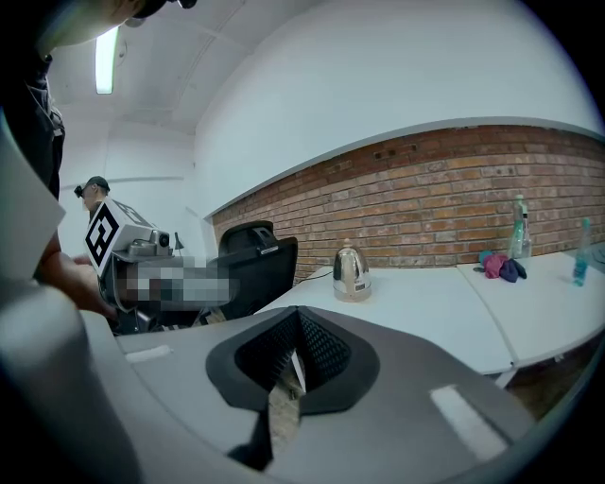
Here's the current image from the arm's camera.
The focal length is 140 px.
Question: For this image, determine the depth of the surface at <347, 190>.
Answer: Approx. 828 millimetres.

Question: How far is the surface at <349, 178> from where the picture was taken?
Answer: Approx. 808 millimetres.

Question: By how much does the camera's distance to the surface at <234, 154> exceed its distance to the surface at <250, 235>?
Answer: Approx. 604 millimetres.

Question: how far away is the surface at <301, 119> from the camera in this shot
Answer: Approx. 773 millimetres.

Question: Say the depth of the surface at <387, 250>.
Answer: Approx. 744 millimetres.

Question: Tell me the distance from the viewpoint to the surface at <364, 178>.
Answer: Approx. 757 millimetres.

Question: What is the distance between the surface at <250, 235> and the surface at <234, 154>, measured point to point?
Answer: Approx. 1098 millimetres.

